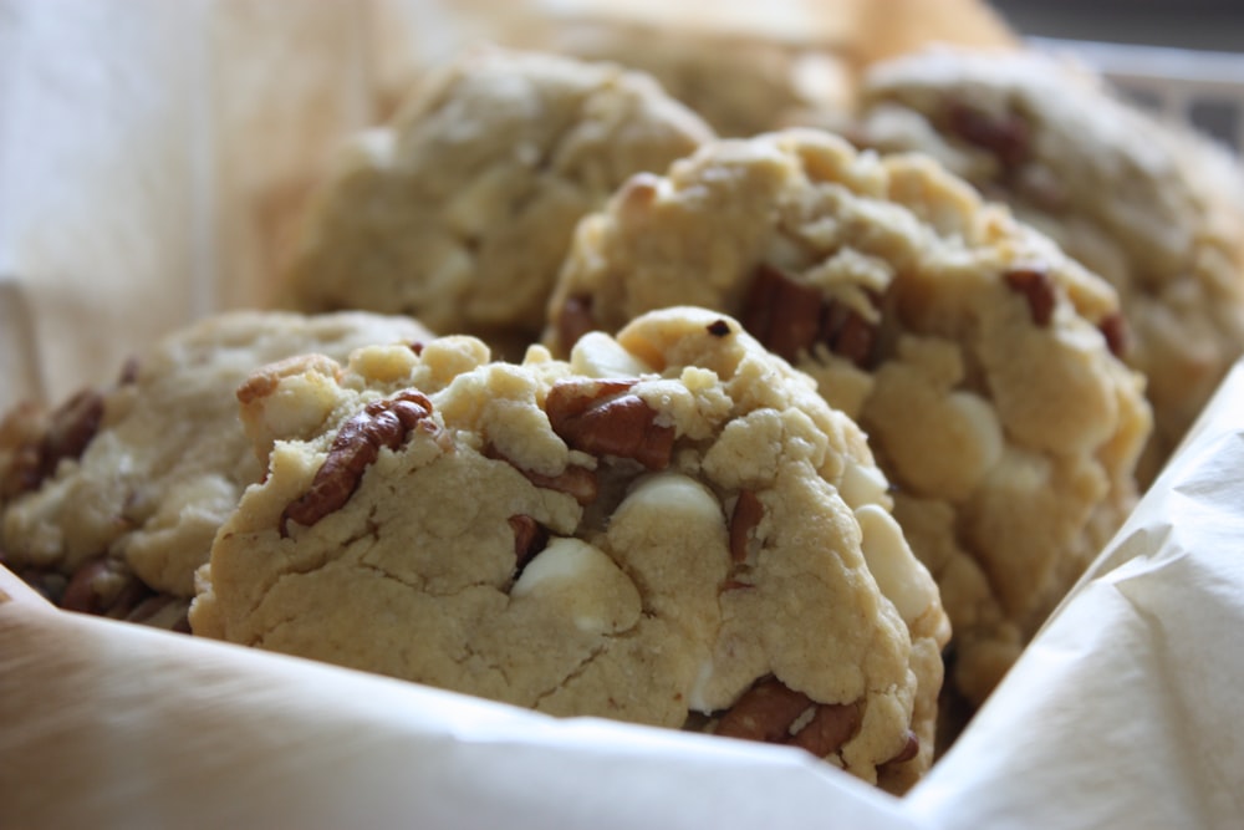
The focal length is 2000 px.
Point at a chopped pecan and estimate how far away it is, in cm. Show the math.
Location: (358, 454)
Endpoints: (281, 535), (421, 392)
Size in pixels = sqrt((421 - 281)^2 + (535 - 392)^2) = 200 px
Actual size ≈ 2.0 cm
Distance = focal length * actual size / size in pixels = 2000 * 2.0 / 200 = 20.0 cm
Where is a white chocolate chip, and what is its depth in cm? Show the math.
Location: (580, 586)
Endpoints: (528, 563), (640, 612)
Size in pixels = sqrt((640 - 528)^2 + (612 - 563)^2) = 122 px
Actual size ≈ 1.2 cm
Distance = focal length * actual size / size in pixels = 2000 * 1.2 / 122 = 19.7 cm
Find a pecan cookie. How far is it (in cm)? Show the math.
Location: (595, 539)
Endpoints: (253, 489), (937, 601)
Size in pixels = sqrt((937 - 253)^2 + (601 - 489)^2) = 693 px
Actual size ≈ 6.9 cm
Distance = focal length * actual size / size in pixels = 2000 * 6.9 / 693 = 19.9 cm
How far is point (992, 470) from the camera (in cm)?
24.7
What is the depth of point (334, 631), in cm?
19.5
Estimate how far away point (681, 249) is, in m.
0.248
